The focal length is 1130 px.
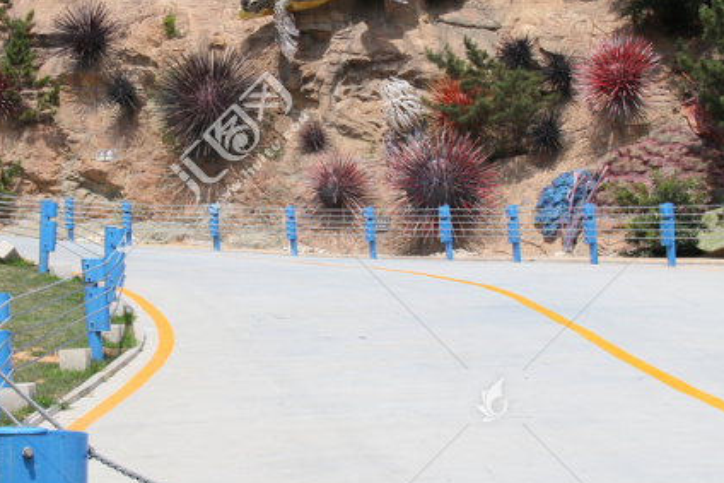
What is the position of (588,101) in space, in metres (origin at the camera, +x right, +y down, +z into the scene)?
(5.76, -3.62, 29.50)

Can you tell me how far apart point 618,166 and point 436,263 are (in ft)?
23.3

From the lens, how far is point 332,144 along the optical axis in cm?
3093

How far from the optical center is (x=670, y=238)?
846 inches

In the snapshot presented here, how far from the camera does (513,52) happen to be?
30.3 meters

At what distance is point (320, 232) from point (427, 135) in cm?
376

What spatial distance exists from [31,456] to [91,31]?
29853mm

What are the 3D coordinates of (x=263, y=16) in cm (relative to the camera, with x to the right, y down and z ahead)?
(-287, -662, 3264)

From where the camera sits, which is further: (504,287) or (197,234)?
(197,234)

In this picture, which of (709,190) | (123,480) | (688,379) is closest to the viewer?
(123,480)

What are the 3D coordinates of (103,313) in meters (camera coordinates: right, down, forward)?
(-2.72, 0.76, 11.75)

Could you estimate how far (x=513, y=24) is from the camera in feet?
105

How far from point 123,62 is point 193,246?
649cm

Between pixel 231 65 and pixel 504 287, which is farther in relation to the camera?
pixel 231 65

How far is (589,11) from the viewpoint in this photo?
103ft

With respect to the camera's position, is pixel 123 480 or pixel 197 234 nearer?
pixel 123 480

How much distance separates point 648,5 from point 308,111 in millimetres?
9412

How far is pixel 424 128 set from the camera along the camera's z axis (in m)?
30.1

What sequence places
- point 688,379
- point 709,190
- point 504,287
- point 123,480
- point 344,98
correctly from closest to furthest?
1. point 123,480
2. point 688,379
3. point 504,287
4. point 709,190
5. point 344,98

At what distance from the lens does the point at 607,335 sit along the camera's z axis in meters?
12.9

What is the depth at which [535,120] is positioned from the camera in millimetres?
29272

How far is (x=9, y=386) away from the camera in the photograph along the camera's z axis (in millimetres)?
8237

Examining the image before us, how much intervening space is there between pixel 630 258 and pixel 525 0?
10.9 meters
